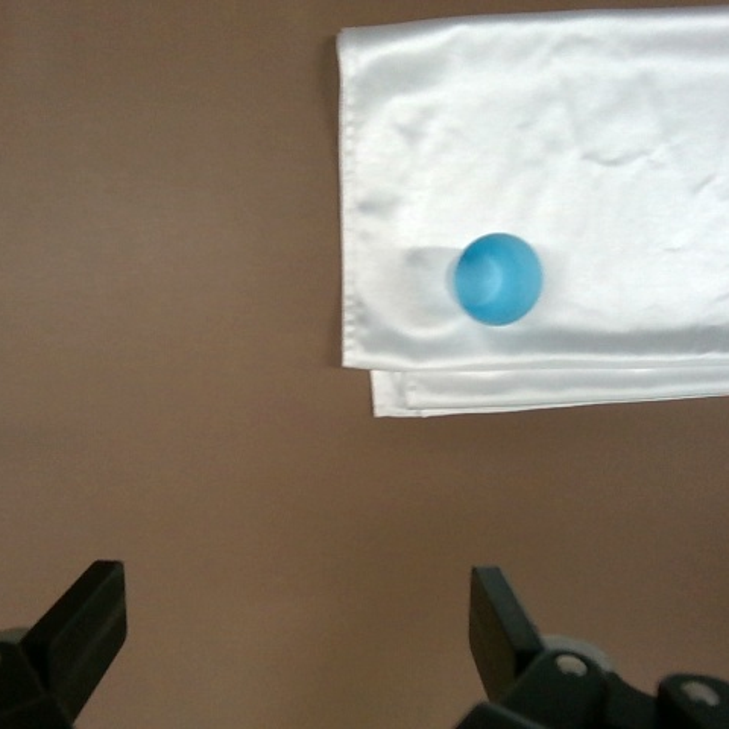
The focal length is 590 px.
<question>How far apart sideways are the gripper tips and the blue cup, and in what direction?
1. right: 0.141 metres
2. left: 0.141 metres</question>
<answer>1.</answer>
<question>Moving forward 0.2 metres along where it's aimed, does the hand stay short of the blue cup?
1. No
2. Yes</question>
<answer>2.</answer>
